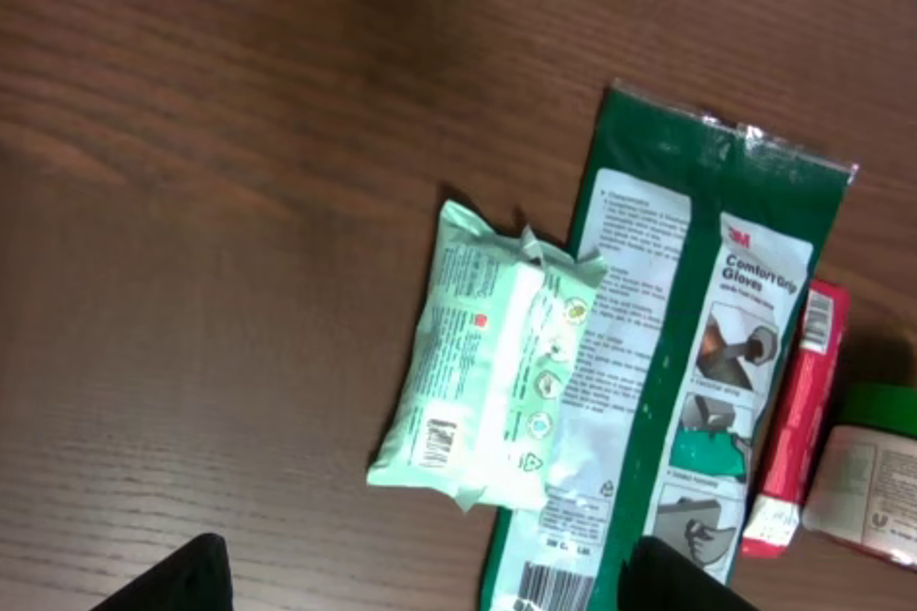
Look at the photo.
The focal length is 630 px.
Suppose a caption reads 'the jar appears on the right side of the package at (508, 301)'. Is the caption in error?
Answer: No.
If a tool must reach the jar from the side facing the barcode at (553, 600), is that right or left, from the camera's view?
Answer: Left.
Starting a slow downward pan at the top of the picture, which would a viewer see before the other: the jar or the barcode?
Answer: The jar.
